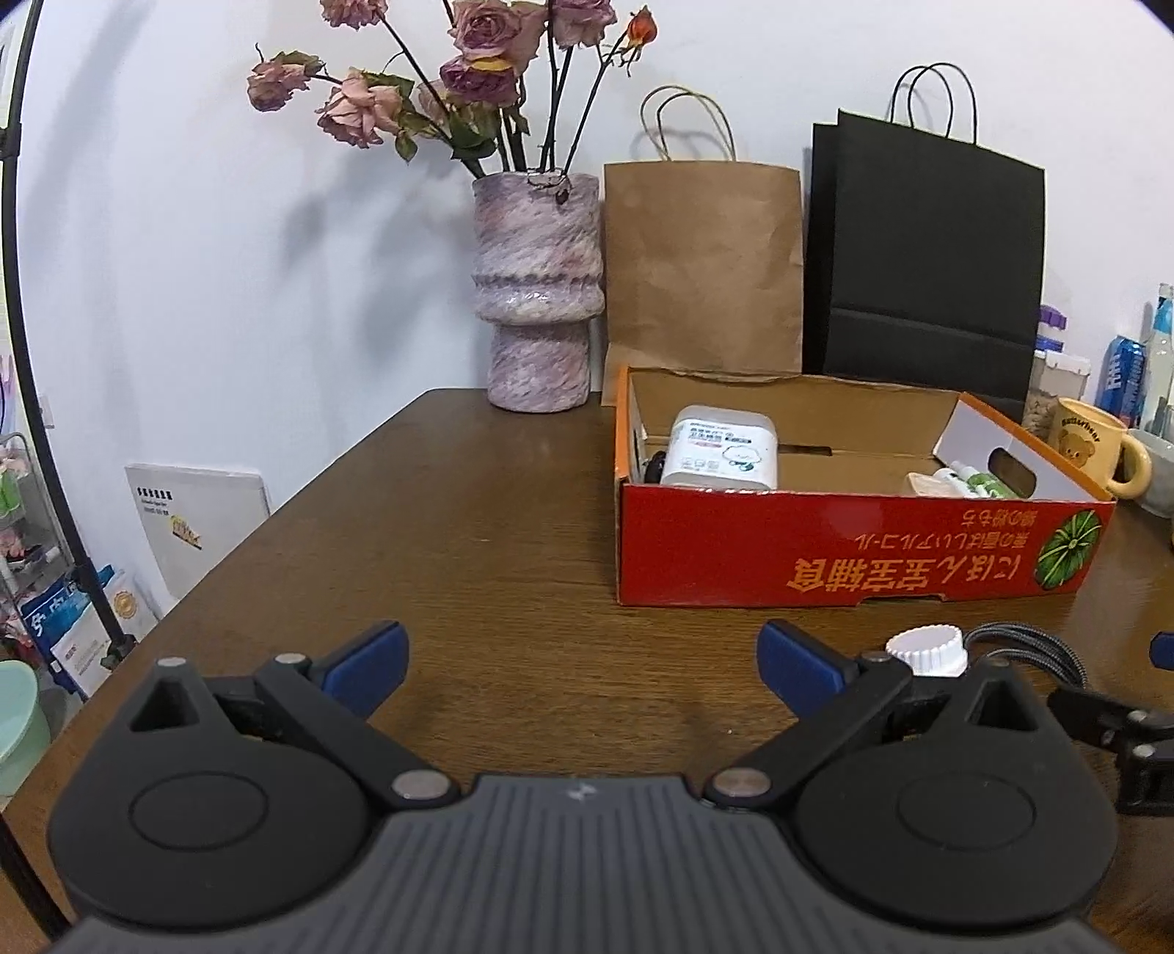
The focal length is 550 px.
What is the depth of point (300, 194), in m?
0.599
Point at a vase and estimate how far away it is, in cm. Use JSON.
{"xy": [534, 294], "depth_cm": 49.8}
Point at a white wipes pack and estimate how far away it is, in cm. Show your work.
Pixel: (723, 448)
Opposite edges: (668, 444), (777, 454)
Size in pixels = sqrt((777 - 668)**2 + (454 - 444)**2) = 109 px
True size ~ 6.4 cm
Depth = focal length * true size / size in pixels = 550 * 6.4 / 109 = 32.3 cm
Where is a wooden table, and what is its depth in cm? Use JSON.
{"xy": [478, 529], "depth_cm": 35.6}
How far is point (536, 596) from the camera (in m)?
0.292
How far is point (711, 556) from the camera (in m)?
0.263
